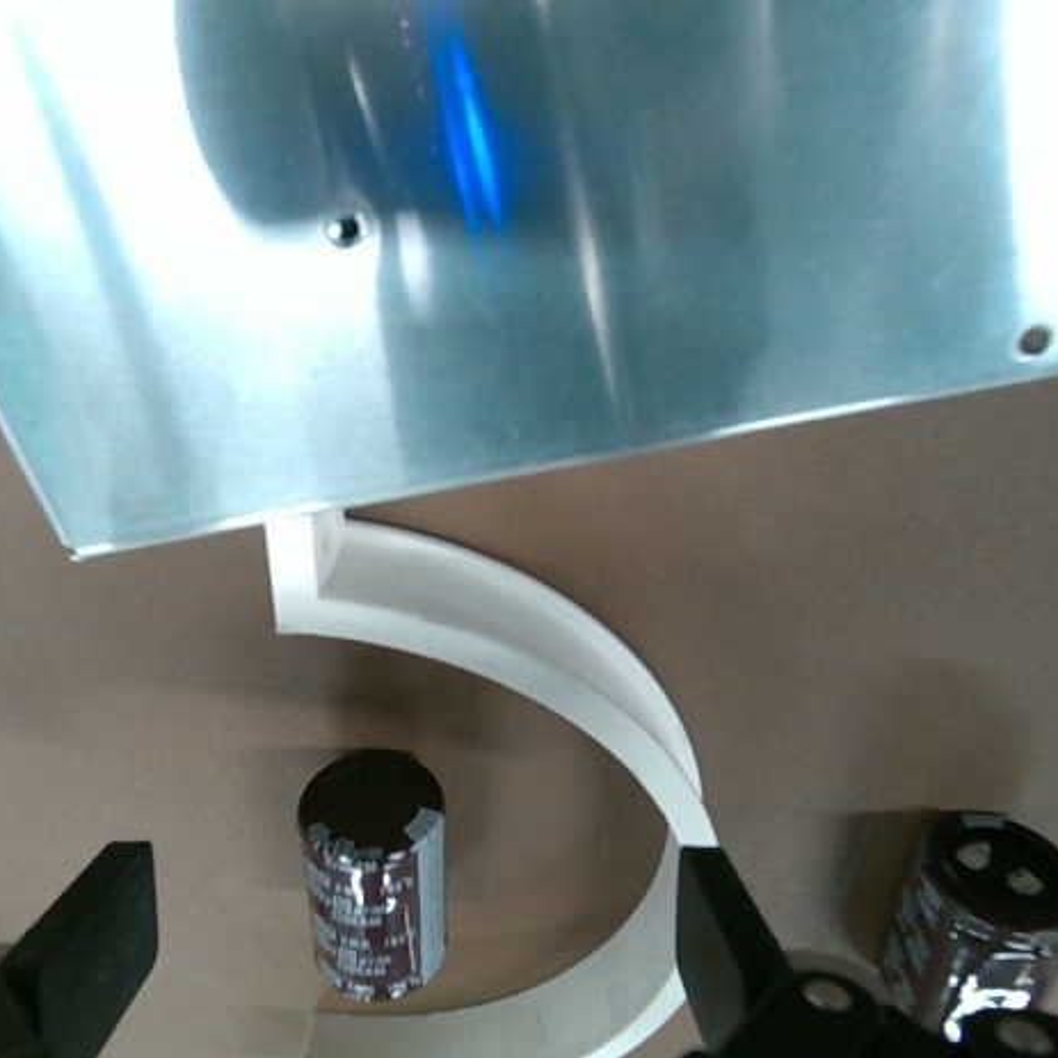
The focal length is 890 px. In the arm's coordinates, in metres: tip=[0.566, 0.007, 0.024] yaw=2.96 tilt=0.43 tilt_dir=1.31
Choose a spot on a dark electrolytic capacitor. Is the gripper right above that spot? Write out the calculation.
Dark electrolytic capacitor: pixel (369, 883)
Spot straight below the gripper: (420, 847)
Gap right in the image: about -0.009 m
Gap up in the image: about -0.005 m
Image right, in the arm's axes = (cos(yaw), sin(yaw)) = (cos(2.96), sin(2.96)) = (-0.984, 0.181)
Image up, in the arm's axes = (-sin(yaw), cos(yaw)) = (-0.181, -0.984)
Move = gap right * image right + gap up * image up = -0.009 * (-0.984, 0.181) + (-0.005) * (-0.181, -0.984) = (0.010, 0.003) m
Target = tip + move = (0.566, 0.007) + (0.010, 0.003) = (0.576, 0.010) m
Length of the move = sqrt(0.010^2 + 0.003^2) = 0.010 m
Lined up (within 0.02 m)? 0.010 < 0.02, so yes
